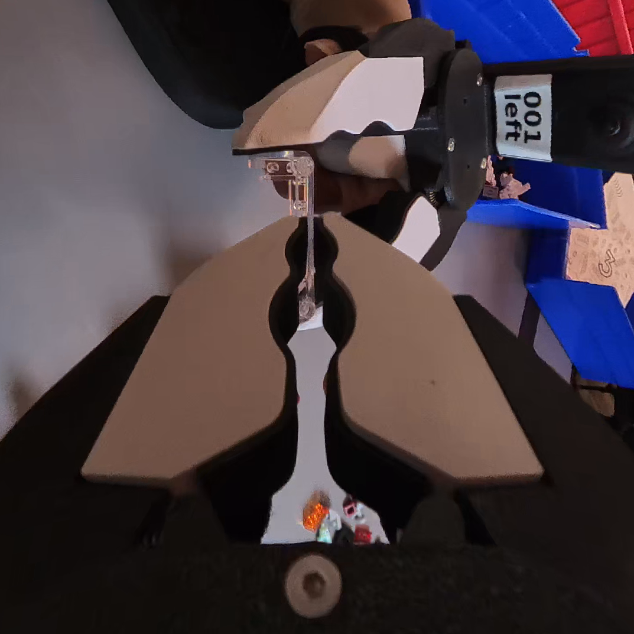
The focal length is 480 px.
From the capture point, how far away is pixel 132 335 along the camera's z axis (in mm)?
88

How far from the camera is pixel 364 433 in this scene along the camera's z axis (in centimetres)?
7.2

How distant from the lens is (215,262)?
105 millimetres

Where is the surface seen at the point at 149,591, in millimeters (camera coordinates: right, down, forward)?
(-17, 27, 53)

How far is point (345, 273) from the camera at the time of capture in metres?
0.10

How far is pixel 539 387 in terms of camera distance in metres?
0.08

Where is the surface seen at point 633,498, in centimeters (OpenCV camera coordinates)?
(4.0, 2.2, 6.5)

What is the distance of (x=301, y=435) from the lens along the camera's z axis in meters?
0.32

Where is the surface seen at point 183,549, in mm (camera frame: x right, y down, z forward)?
(-15, 25, 57)

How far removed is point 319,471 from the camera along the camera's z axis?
32.8 centimetres

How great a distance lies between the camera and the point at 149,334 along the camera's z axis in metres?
0.09

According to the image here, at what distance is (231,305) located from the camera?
0.309 feet
